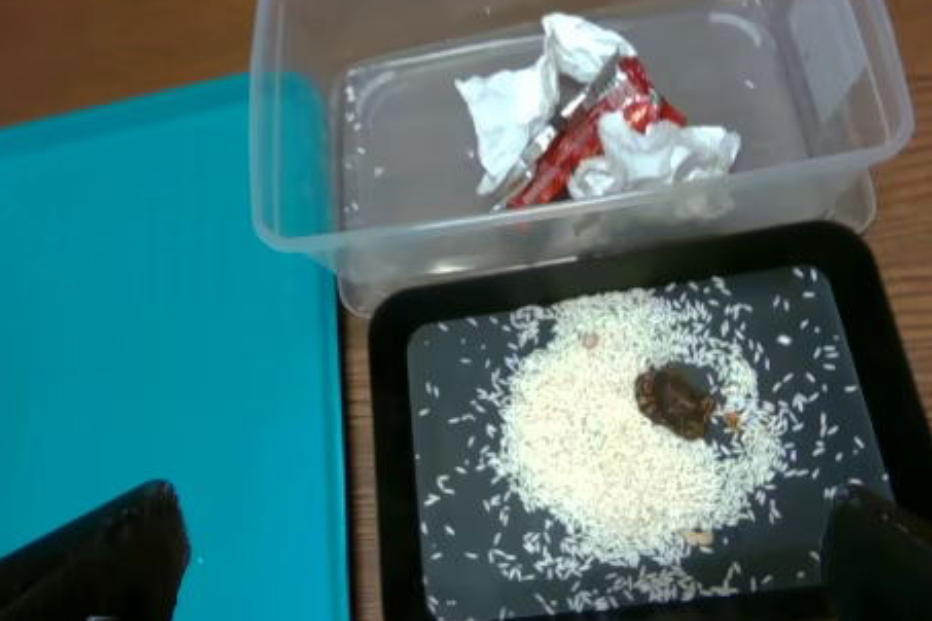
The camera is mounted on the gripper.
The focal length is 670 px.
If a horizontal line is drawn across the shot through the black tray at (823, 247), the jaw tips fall below it.
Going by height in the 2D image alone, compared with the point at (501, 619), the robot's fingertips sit higher.
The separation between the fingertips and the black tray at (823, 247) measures 32.7 centimeters.
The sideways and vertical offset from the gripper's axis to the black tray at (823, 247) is 17.6 centimeters right and 6.7 centimeters down.
